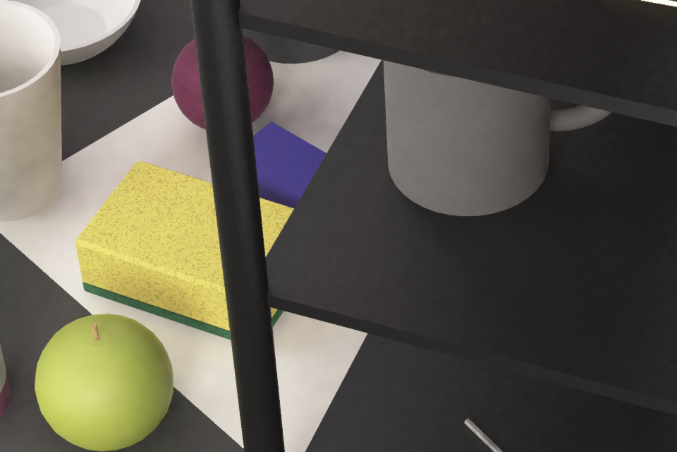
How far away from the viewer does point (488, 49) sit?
84.7 cm

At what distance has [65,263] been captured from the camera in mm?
1225

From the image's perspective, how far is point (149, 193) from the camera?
3.953 feet

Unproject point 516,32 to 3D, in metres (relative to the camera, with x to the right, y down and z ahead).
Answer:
(0.066, -0.071, 0.853)

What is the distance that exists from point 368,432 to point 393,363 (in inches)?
1.83

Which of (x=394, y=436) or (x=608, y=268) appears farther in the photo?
(x=394, y=436)

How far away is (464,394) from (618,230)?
174 mm

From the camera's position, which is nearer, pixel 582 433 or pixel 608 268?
pixel 608 268

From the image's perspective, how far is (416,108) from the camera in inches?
38.25

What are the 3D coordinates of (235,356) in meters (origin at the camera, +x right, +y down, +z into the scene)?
(-0.045, 0.057, 1.002)

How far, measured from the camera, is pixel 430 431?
3.676 ft

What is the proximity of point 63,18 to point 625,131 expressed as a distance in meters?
0.445

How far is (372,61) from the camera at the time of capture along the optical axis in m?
1.330

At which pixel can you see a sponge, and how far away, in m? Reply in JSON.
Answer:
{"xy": [165, 248], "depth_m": 1.176}

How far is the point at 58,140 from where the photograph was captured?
1237 mm

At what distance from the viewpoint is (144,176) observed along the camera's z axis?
3.984 ft

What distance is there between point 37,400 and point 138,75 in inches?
10.87

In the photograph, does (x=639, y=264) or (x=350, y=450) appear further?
(x=350, y=450)
